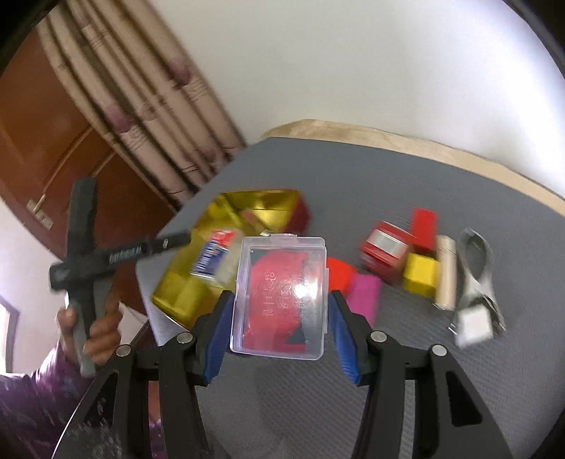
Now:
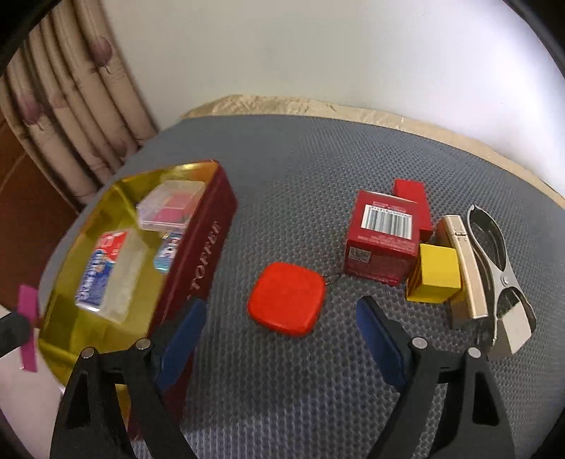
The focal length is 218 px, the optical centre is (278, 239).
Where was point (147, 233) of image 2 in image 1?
[248, 233]
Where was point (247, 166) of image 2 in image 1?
[319, 190]
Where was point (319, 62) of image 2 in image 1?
[375, 96]
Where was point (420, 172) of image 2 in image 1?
[441, 201]
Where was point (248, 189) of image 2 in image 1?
[319, 208]
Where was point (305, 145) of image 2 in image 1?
[362, 176]
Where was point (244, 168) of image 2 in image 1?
[317, 192]
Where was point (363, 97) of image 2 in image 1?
[412, 127]
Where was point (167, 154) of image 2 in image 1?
[256, 170]
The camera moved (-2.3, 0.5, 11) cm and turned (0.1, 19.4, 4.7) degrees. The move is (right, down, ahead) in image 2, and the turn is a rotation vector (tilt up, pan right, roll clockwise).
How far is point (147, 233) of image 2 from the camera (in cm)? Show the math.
Same point in image 1: (248, 233)
Lens distortion: too large to triangulate
Depth ≈ 20.3 cm
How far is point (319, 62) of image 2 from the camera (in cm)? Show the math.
Same point in image 1: (375, 96)
Lens distortion: too large to triangulate
Depth ≈ 29.0 cm
